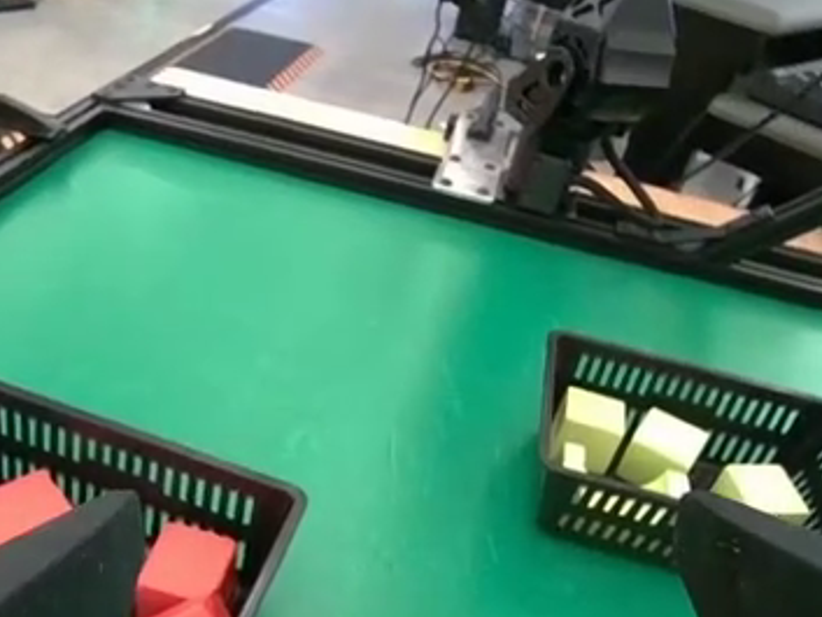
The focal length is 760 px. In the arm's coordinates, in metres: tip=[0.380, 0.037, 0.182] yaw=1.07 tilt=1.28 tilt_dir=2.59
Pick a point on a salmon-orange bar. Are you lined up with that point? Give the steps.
Salmon-orange bar: pixel (194, 555)
Where the gripper would land, going straight down: below the picture
Offset right in the picture ≈ -0.042 m
Offset up in the picture ≈ 0.121 m
Picture right, in the arm's axes = (cos(yaw), sin(yaw)) = (cos(1.07), sin(1.07)) = (0.480, 0.877)
Picture up, in the arm's axes = (-sin(yaw), cos(yaw)) = (-0.877, 0.480)
Move = offset right * picture right + offset up * picture up = -0.042 * (0.480, 0.877) + 0.121 * (-0.877, 0.480) = (-0.126, 0.021) m
New position = tip + move = (0.380, 0.037) + (-0.126, 0.021) = (0.254, 0.058) m
Length of the move = sqrt((-0.126)^2 + 0.021^2) = 0.128 m
Lined up (within 0.02 m)? 0.128 >= 0.02, so no
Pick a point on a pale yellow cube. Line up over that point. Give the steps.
Pale yellow cube: pixel (757, 485)
Where the gripper would land, going straight down: below the picture
Offset right in the picture ≈ 0.219 m
Offset up in the picture ≈ 0.191 m
Picture right, in the arm's axes = (cos(yaw), sin(yaw)) = (cos(1.07), sin(1.07)) = (0.480, 0.877)
Picture up, in the arm's axes = (-sin(yaw), cos(yaw)) = (-0.877, 0.480)
Move = offset right * picture right + offset up * picture up = 0.219 * (0.480, 0.877) + 0.191 * (-0.877, 0.480) = (-0.062, 0.284) m
New position = tip + move = (0.380, 0.037) + (-0.062, 0.284) = (0.318, 0.321) m
Length of the move = sqrt((-0.062)^2 + 0.284^2) = 0.291 m
Already lined up (within 0.02 m)? 0.291 >= 0.02, so no
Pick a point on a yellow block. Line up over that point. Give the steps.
Yellow block: pixel (592, 415)
Where the gripper would land, going straight down: below the picture
Offset right in the picture ≈ 0.147 m
Offset up in the picture ≈ 0.233 m
Picture right, in the arm's axes = (cos(yaw), sin(yaw)) = (cos(1.07), sin(1.07)) = (0.480, 0.877)
Picture up, in the arm's axes = (-sin(yaw), cos(yaw)) = (-0.877, 0.480)
Move = offset right * picture right + offset up * picture up = 0.147 * (0.480, 0.877) + 0.233 * (-0.877, 0.480) = (-0.134, 0.241) m
New position = tip + move = (0.380, 0.037) + (-0.134, 0.241) = (0.246, 0.278) m
Length of the move = sqrt((-0.134)^2 + 0.241^2) = 0.276 m
Already lined up (within 0.02 m)? 0.276 >= 0.02, so no
